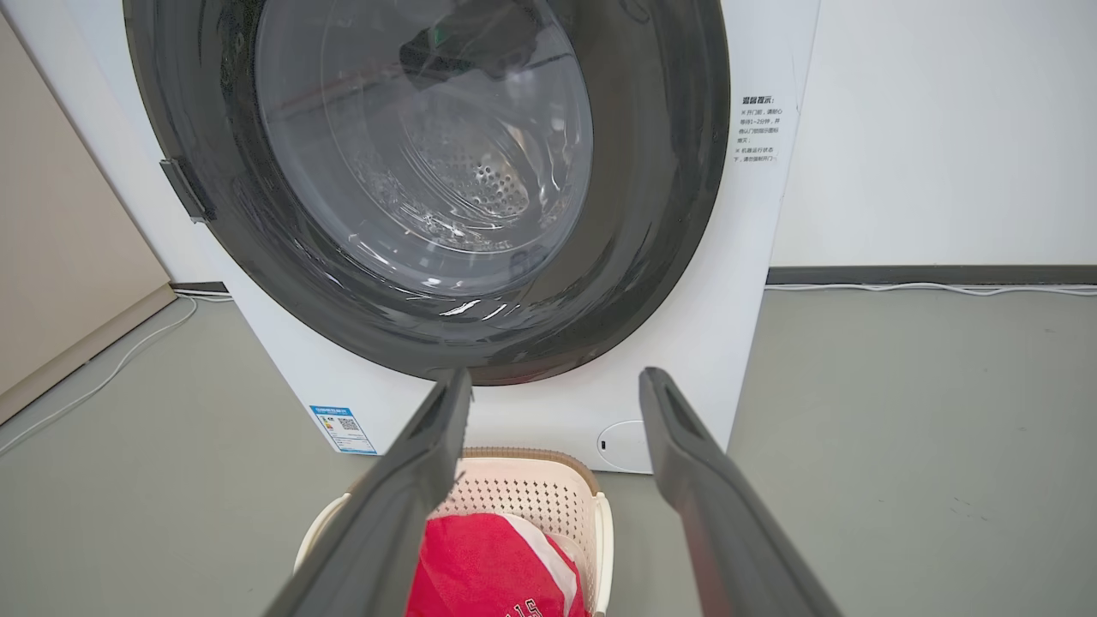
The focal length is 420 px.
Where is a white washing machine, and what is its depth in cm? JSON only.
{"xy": [477, 174], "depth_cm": 41.2}
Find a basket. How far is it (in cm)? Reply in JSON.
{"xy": [535, 485], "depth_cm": 50.6}
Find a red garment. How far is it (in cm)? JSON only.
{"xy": [497, 571], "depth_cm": 45.3}
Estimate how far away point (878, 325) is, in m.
0.764
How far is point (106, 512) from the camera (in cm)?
67.5
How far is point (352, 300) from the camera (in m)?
0.456
